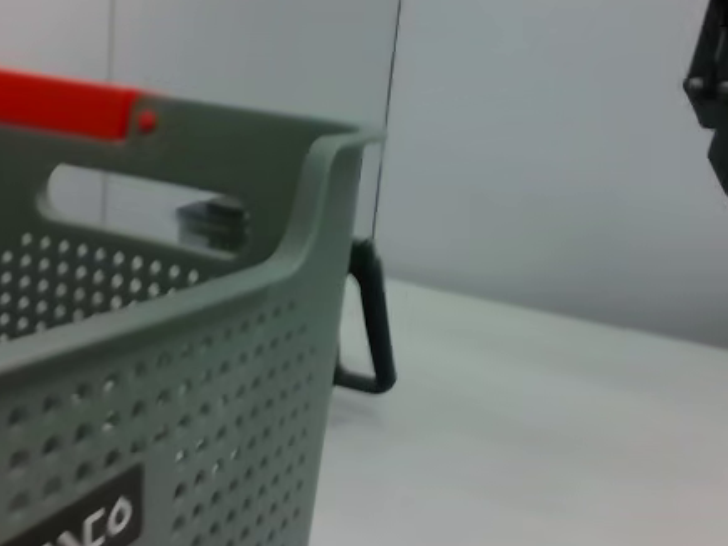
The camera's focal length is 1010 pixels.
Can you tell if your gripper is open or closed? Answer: No, I can't tell from this view.
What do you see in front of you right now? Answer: I see a grey-green perforated plastic basket with a red piece on its rim, on a white surface in front of a pale wall, with a dark handle-like loop beside it.
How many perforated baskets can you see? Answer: One
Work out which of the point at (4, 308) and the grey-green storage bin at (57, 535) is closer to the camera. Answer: Should be the grey-green storage bin at (57, 535).
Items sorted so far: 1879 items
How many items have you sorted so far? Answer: 1879 items
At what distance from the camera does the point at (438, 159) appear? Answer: That's 95.5 cm.
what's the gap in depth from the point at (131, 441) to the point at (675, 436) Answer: The point at (675, 436) is 39.5 cm farther back.
